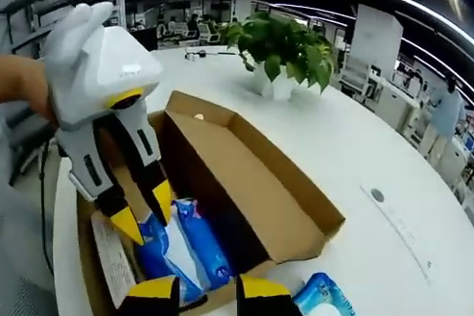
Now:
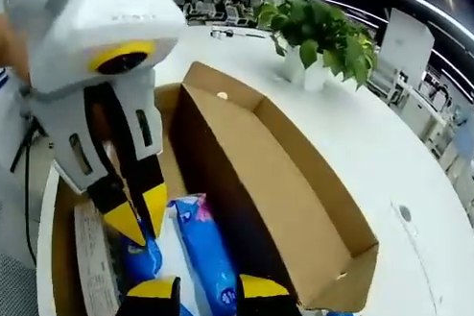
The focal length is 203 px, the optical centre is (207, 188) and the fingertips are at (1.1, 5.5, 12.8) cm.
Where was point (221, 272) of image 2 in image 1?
[215, 255]
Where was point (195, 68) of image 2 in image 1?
[174, 96]
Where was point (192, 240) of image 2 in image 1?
[191, 231]
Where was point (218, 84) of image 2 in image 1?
[195, 107]
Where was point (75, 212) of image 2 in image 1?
[92, 215]
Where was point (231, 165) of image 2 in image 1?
[210, 171]
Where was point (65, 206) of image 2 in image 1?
[83, 210]
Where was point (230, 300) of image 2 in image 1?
[224, 274]
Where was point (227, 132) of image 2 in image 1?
[206, 146]
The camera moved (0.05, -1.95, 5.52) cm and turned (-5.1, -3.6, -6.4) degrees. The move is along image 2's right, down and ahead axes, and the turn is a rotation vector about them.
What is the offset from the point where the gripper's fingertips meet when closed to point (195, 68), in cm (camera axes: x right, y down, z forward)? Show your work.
Same point in image 1: (174, 96)
Lens distortion: too large to triangulate
Estimated depth ≈ 24.9 cm
Right of the camera ≈ -1.7 cm
Down from the camera ≈ -16.8 cm
From the fingertips = (right, down, depth) − fingertips = (-1.7, -16.8, 24.9) − (1.1, 5.5, 12.8) = (-2.8, -22.3, 12.1) cm
Between the fingers? no
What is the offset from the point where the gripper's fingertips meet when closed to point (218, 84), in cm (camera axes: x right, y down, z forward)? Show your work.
Same point in image 1: (195, 107)
Lens distortion: too large to triangulate
Estimated depth ≈ 28.1 cm
Right of the camera ≈ 1.7 cm
Down from the camera ≈ -16.0 cm
From the fingertips = (right, down, depth) − fingertips = (1.7, -16.0, 28.1) − (1.1, 5.5, 12.8) = (0.6, -21.5, 15.3) cm
Between the fingers? no
